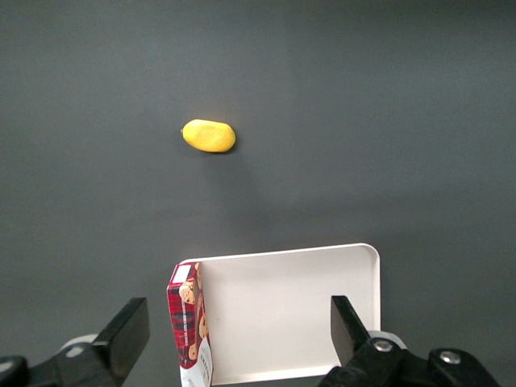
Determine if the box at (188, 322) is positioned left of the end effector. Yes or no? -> yes
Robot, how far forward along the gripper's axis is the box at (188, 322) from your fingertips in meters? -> about 0.303 meters
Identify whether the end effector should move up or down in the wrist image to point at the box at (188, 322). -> down
